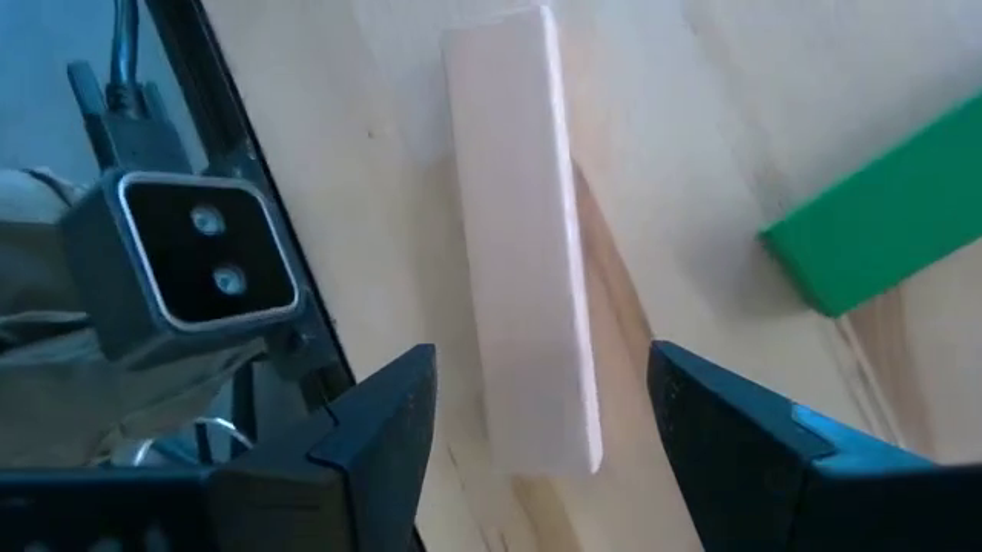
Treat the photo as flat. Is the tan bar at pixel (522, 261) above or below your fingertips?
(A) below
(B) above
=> B
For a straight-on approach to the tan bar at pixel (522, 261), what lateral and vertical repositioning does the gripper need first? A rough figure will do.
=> 4 millimetres left, then 13 millimetres up.
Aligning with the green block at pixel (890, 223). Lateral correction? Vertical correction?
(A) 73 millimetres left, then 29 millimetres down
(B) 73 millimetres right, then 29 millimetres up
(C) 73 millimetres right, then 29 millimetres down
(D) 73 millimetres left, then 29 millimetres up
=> B
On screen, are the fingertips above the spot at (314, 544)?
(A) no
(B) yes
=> B
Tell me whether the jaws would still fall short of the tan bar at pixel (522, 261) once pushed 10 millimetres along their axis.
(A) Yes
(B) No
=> A
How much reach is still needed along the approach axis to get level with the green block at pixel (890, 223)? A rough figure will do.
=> 7 millimetres.
